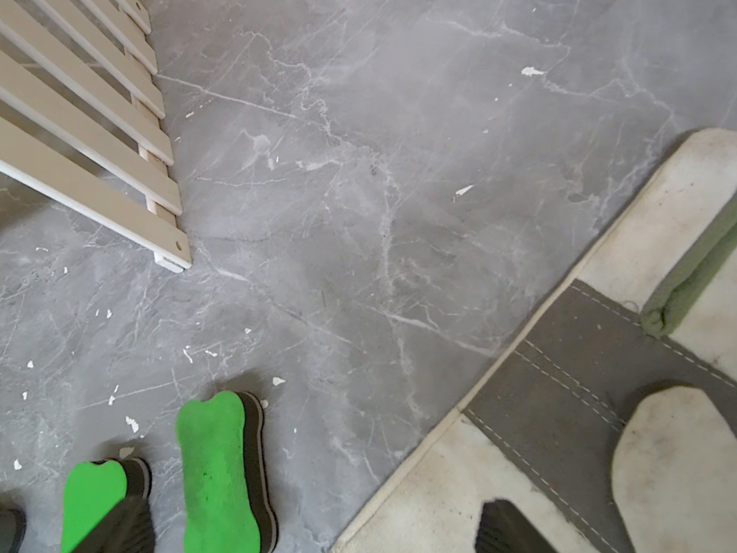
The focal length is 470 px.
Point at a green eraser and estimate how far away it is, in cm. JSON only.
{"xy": [219, 426], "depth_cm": 22.4}
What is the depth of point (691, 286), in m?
0.19
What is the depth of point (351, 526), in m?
0.20
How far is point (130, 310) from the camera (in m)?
0.29
